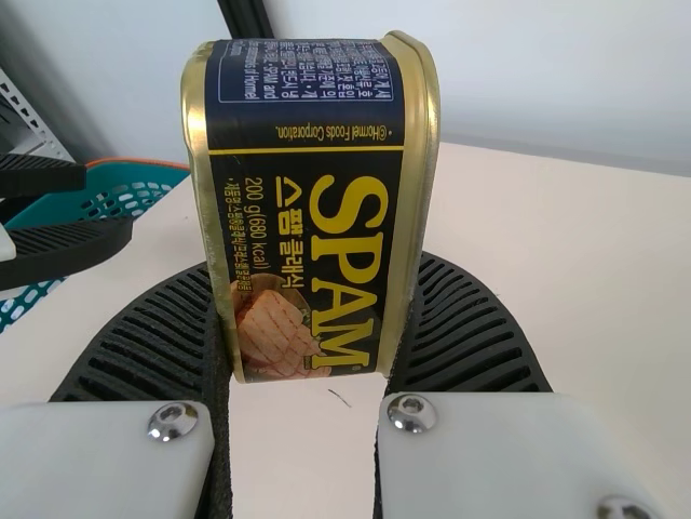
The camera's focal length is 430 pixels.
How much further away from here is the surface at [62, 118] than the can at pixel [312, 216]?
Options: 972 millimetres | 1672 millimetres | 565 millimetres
972 millimetres
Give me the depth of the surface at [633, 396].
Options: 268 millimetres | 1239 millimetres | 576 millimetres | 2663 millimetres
268 millimetres
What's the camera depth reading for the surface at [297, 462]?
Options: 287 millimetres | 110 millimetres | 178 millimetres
287 millimetres
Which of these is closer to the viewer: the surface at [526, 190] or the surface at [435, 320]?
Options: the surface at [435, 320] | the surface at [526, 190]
the surface at [435, 320]
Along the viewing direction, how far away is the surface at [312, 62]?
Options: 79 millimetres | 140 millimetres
79 millimetres
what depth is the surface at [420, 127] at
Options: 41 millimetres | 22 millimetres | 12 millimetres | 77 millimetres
77 millimetres
